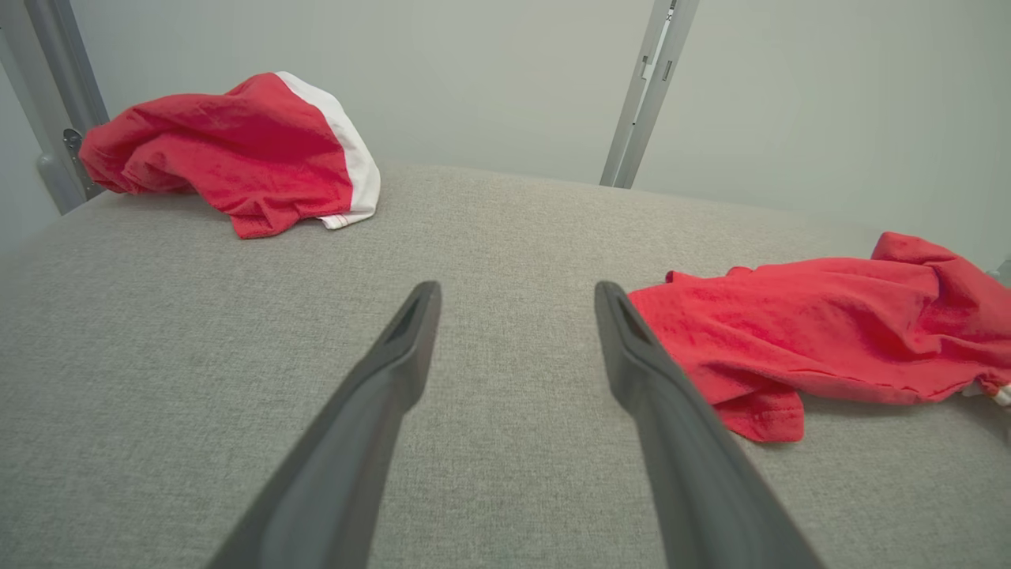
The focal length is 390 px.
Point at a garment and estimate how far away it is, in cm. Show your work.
Location: (257, 145)
Edge pixels: (89, 174), (364, 144)
Span in pixels = √((364 - 89)² + (174 - 144)²) = 277 px
True span ≈ 22.3 cm
Distance from the camera = focal length · true span / span in pixels = 390 · 22.3 / 277 = 31.4 cm
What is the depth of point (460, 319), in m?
0.251
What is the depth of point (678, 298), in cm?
25.6
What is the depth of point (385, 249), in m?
0.298
